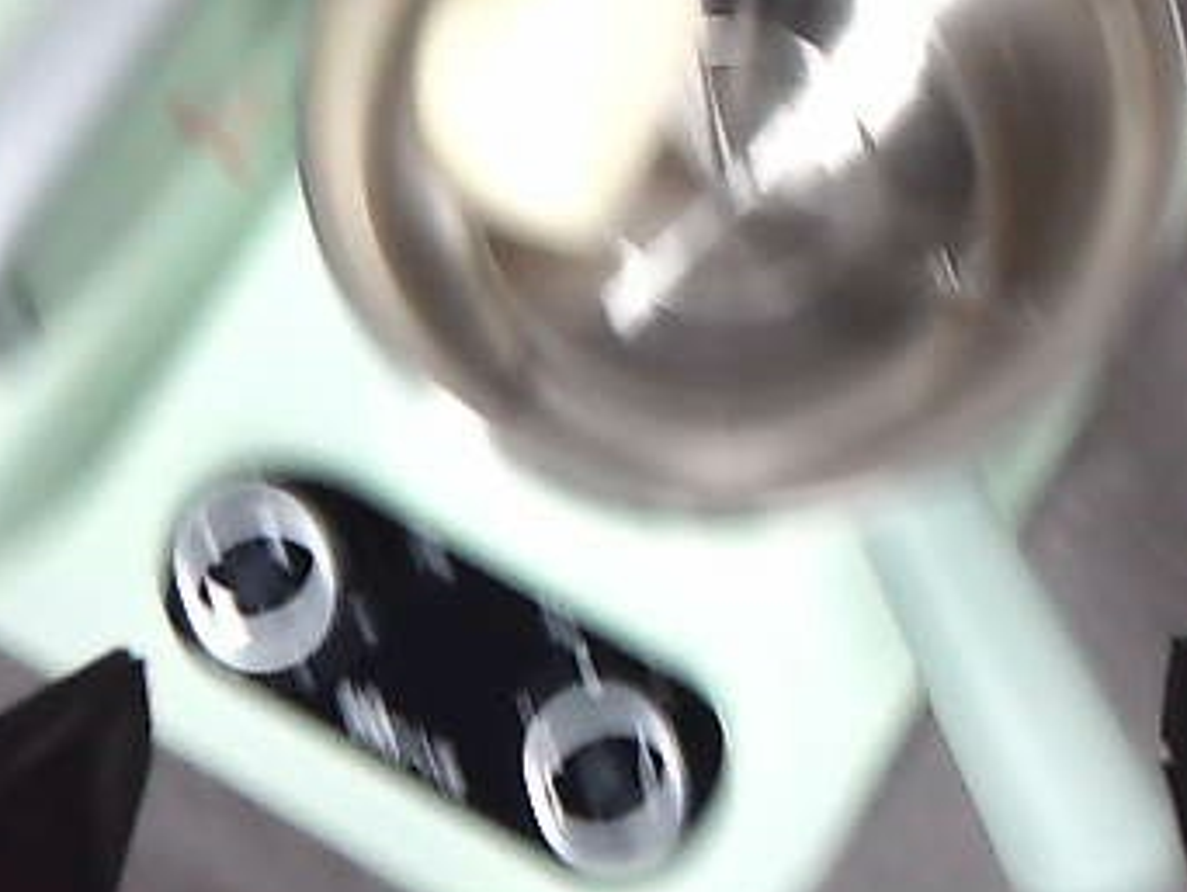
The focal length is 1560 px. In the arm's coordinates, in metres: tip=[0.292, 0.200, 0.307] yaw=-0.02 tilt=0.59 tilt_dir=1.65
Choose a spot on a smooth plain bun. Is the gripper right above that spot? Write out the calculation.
Smooth plain bun: pixel (553, 78)
Where the gripper would land: (714, 678)
Gap right in the picture ≈ -0.029 m
Gap up in the picture ≈ 0.109 m
Picture right, in the arm's axes = (cos(yaw), sin(yaw)) = (cos(-0.02), sin(-0.02)) = (1.000, -0.020)
Picture up, in the arm's axes = (-sin(yaw), cos(yaw)) = (0.020, 1.000)
Move = gap right × picture right + gap up × picture up = -0.029 × (1.000, -0.020) + 0.109 × (0.020, 1.000) = (-0.027, 0.110) m
Goal = tip + move = (0.292, 0.200) + (-0.027, 0.110) = (0.265, 0.310) m
Length of the move = √((-0.027)² + 0.110²) = 0.113 m
Lined up (within 0.02 m)? 0.113 ≥ 0.02, so no
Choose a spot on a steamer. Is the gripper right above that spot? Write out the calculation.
Steamer: pixel (751, 85)
Where the gripper would land: (714, 678)
Gap right in the picture ≈ 0.008 m
Gap up in the picture ≈ 0.116 m
Picture right, in the arm's axes = (cos(yaw), sin(yaw)) = (cos(-0.02), sin(-0.02)) = (1.000, -0.020)
Picture up, in the arm's axes = (-sin(yaw), cos(yaw)) = (0.020, 1.000)
Move = gap right × picture right + gap up × picture up = 0.008 × (1.000, -0.020) + 0.116 × (0.020, 1.000) = (0.010, 0.116) m
Goal = tip + move = (0.292, 0.200) + (0.010, 0.116) = (0.302, 0.316) m
Length of the move = √(0.010² + 0.116²) = 0.116 m
Lined up (within 0.02 m)? 0.116 ≥ 0.02, so no
